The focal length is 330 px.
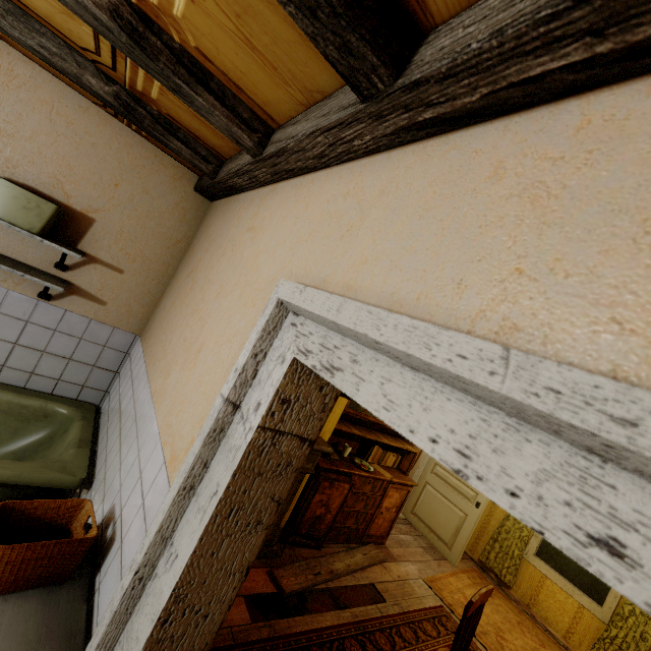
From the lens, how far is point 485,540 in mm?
5426

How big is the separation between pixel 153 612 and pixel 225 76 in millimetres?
1814

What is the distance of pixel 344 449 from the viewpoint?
4.14 meters

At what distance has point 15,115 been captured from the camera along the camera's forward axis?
7.04ft

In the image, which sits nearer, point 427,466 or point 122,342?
point 122,342

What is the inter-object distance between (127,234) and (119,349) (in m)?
0.97

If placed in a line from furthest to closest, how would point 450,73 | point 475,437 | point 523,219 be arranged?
point 450,73 → point 523,219 → point 475,437

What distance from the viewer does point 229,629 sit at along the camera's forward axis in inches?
93.1

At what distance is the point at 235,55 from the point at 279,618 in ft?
12.1

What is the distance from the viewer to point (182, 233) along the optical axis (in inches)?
111

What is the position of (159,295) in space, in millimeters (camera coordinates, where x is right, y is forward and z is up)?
(-1457, 2852, 263)

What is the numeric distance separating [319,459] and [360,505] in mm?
983

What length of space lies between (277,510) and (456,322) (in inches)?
32.6

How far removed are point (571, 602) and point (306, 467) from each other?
442 centimetres

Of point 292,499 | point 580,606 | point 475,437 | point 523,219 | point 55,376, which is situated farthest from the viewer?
point 580,606

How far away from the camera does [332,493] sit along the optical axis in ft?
12.0

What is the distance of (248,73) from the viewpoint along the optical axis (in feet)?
3.86

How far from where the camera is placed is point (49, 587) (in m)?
1.24

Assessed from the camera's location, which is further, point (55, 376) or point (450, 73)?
point (55, 376)

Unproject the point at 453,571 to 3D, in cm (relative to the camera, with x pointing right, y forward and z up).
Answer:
(186, 475, -358)

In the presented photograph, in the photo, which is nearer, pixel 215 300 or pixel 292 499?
pixel 215 300

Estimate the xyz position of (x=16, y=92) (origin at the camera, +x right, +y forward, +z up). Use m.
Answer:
(-2.01, 2.12, 1.52)

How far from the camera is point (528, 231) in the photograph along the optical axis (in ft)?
1.81
